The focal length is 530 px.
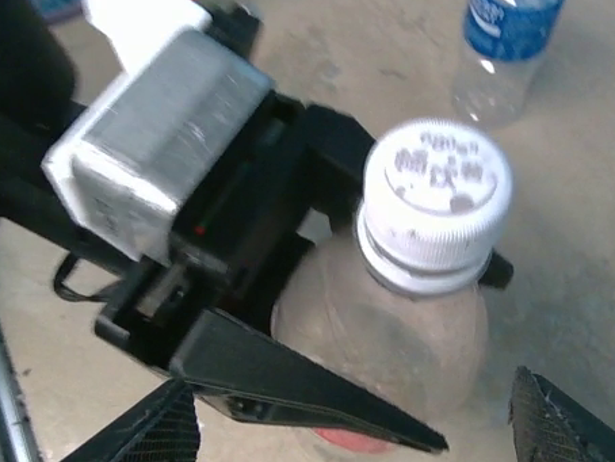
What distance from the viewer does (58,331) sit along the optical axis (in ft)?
1.257

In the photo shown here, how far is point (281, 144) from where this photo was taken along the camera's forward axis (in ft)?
0.571

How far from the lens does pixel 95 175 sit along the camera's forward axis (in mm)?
102

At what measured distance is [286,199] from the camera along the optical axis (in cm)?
17.6

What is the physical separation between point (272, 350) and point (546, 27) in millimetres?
317

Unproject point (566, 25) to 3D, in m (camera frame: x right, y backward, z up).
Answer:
(0.249, -0.487, 0.198)

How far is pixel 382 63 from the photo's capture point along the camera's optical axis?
48.4cm

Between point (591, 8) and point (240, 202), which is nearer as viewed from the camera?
point (240, 202)

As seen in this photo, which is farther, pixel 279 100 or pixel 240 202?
pixel 279 100

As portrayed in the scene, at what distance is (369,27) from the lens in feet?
1.671

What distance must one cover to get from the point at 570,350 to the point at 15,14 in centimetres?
34.4

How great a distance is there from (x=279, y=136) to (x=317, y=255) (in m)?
0.044

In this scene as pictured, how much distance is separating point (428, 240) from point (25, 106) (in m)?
0.138

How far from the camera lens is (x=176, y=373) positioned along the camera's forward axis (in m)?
0.145

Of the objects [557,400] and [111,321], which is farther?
[111,321]

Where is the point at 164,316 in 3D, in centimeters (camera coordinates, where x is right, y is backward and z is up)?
(-4.2, -16.2, -2.5)

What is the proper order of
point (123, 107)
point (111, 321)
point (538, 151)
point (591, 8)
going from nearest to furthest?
point (123, 107)
point (111, 321)
point (538, 151)
point (591, 8)

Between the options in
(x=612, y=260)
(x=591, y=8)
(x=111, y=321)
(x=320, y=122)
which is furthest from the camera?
(x=591, y=8)

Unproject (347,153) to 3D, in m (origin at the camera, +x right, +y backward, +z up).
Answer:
(0.013, -0.174, 0.025)

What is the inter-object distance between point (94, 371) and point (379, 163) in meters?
0.324

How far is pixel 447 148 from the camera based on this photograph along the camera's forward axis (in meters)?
0.103

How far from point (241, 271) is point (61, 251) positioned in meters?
0.301

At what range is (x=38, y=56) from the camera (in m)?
0.172
